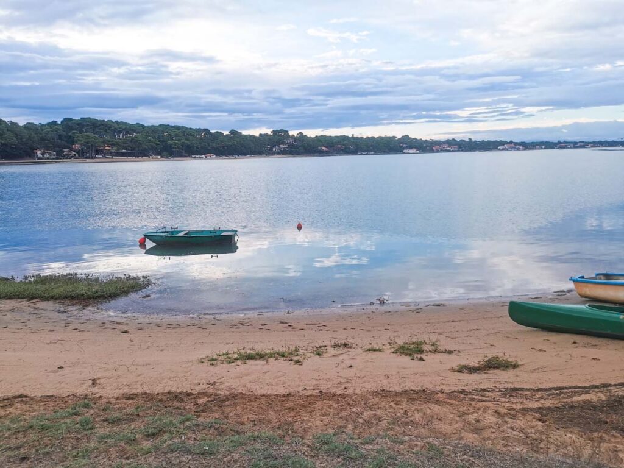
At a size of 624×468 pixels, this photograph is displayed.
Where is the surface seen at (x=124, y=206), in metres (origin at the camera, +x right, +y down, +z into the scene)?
(-17.53, -2.59, 48.16)

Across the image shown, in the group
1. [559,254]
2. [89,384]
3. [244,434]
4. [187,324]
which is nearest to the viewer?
[244,434]

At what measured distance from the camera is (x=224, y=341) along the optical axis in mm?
12102

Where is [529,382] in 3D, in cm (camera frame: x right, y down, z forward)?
(365, 249, 866)

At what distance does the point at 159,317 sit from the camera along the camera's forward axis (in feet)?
49.7

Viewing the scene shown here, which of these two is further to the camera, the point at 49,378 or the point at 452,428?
the point at 49,378

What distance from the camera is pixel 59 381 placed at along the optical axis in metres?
9.05

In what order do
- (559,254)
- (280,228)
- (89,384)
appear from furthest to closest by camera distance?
1. (280,228)
2. (559,254)
3. (89,384)

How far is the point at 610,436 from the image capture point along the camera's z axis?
647 cm

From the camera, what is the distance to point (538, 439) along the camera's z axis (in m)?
6.42

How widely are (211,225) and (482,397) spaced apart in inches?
1210

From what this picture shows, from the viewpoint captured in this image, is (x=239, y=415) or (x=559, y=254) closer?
(x=239, y=415)

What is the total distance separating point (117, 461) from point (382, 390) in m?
4.16

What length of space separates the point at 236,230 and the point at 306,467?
84.0ft

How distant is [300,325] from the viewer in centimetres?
1394

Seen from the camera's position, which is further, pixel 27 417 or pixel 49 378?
pixel 49 378

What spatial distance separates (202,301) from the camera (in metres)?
17.1

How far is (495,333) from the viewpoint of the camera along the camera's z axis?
1244 centimetres

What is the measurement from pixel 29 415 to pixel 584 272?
19881 mm

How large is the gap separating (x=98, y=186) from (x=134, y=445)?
70.5 meters

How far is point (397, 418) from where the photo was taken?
711 cm

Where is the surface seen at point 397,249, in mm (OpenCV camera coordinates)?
(4244, 776, 25781)

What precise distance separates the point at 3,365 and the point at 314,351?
6.00m
